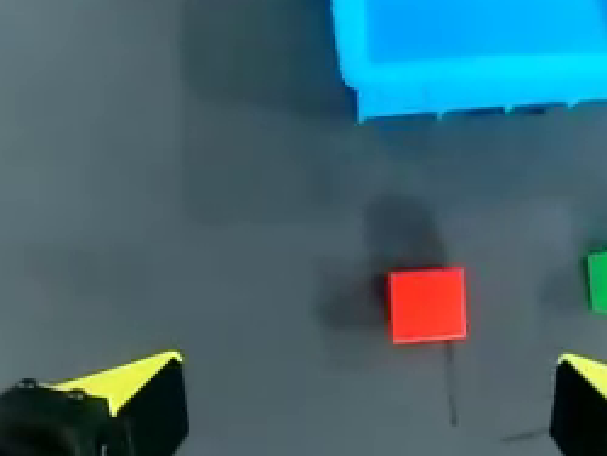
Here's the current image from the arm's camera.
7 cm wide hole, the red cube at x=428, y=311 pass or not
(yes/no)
yes
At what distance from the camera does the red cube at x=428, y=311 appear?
Its depth is about 0.202 m.
